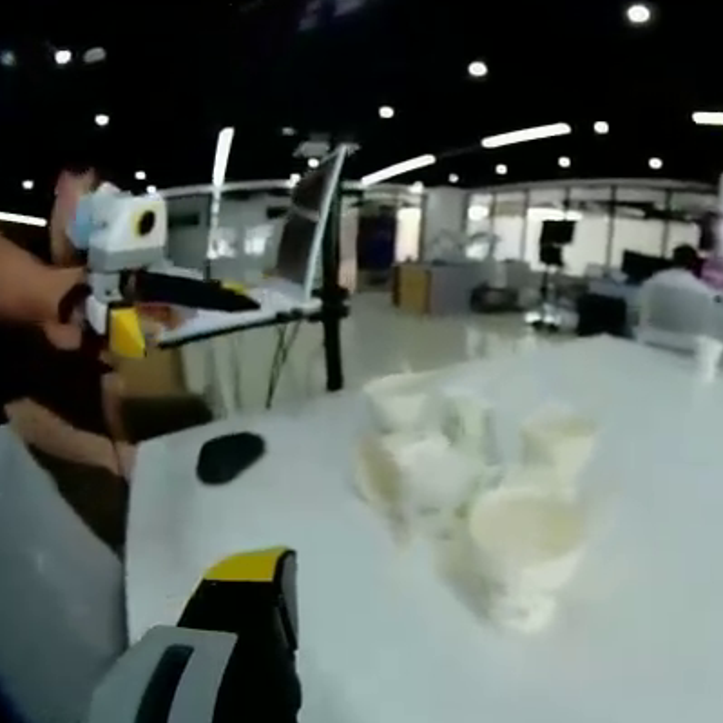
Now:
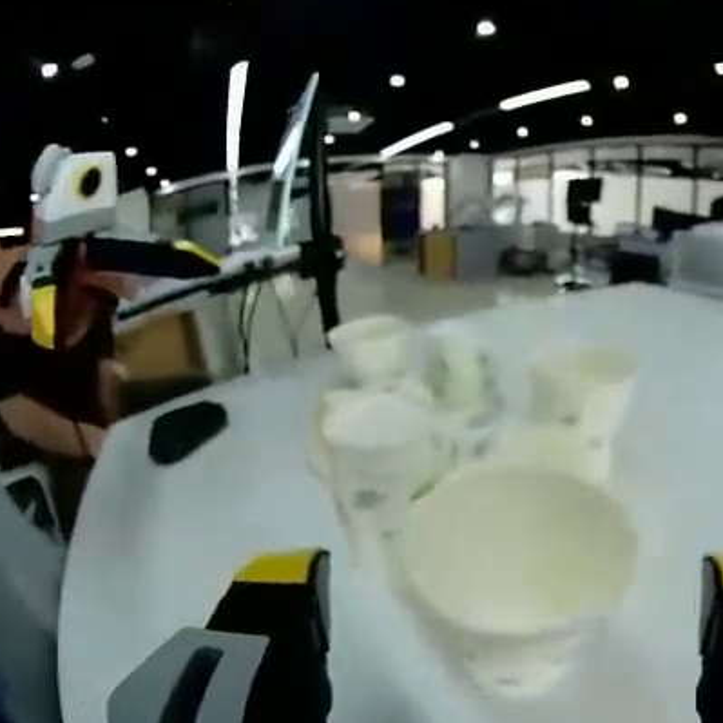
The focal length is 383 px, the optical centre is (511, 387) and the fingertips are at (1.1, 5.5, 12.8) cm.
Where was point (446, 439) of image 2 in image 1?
[471, 475]
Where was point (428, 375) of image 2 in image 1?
[445, 427]
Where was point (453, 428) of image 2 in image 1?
[476, 468]
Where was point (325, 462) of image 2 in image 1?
[374, 492]
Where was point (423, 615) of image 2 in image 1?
[457, 595]
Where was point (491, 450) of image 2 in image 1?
[502, 483]
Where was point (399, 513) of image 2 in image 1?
[444, 528]
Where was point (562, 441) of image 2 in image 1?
[546, 478]
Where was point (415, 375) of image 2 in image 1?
[436, 426]
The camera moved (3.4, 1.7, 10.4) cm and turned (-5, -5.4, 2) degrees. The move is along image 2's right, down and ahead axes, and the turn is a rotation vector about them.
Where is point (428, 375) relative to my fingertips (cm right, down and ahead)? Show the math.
Same point in image 1: (445, 427)
Lens distortion: small
Without the rotation = (445, 427) rotated by (5, 5.4, -2) degrees = (483, 395)
Shift in x = 483 − 428 = 55 px
Pixels from centre = 483 − 511 = -28 px
Depth = (focal length × move right − pixels from centre × move ahead) / shift = (383 × 3.4 − (-28) × 10.4) / 55 = (1302.2 − (-291.2)) / 55 = 1593.4 / 55 = 29.0 cm
Right of the camera = (x − centre x) × depth / focal length = (428 − 511) × 29.0 / 383 = -6.3 cm
Down from the camera = (y − centre y) × depth / focal length = (375 − 387) × 29.0 / 383 = -0.9 cm
Offset = (right, down, depth) − fingertips = (-6.3, -0.9, 29.0) − (1.1, 5.5, 12.8) = (-7.4, -6.4, 16.2) cm
Between the fingers? no
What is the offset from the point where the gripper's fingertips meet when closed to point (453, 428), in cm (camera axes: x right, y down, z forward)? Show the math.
Same point in image 1: (476, 468)
Lens distortion: small
Without the rotation = (476, 468) rotated by (5, 5.4, -2) degrees = (515, 434)
Shift in x = 515 − 453 = 62 px
Pixels from centre = 515 − 511 = 4 px
Depth = (focal length × move right − pixels from centre × move ahead) / shift = (383 × 3.4 − 4 × 10.4) / 62 = (1302.2 − 41.6) / 62 = 1260.6 / 62 = 20.3 cm
Right of the camera = (x − centre x) × depth / focal length = (453 − 511) × 20.3 / 383 = -3.1 cm
Down from the camera = (y − centre y) × depth / focal length = (428 − 387) × 20.3 / 383 = 2.2 cm
Offset = (right, down, depth) − fingertips = (-3.1, 2.2, 20.3) − (1.1, 5.5, 12.8) = (-4.2, -3.3, 7.5) cm
Between the fingers? no
